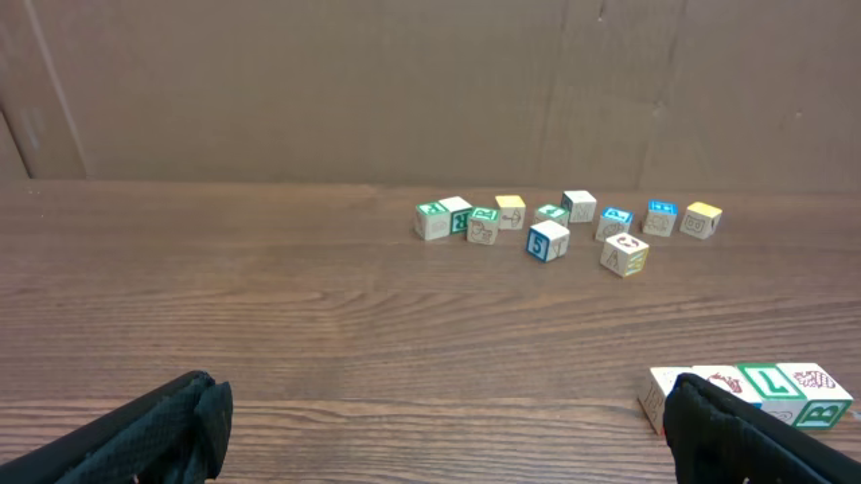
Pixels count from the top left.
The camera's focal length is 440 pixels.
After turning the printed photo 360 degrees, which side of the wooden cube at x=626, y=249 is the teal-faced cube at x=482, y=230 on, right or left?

Left

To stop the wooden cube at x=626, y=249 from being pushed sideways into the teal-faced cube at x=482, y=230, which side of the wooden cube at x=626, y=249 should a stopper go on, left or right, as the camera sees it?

Left

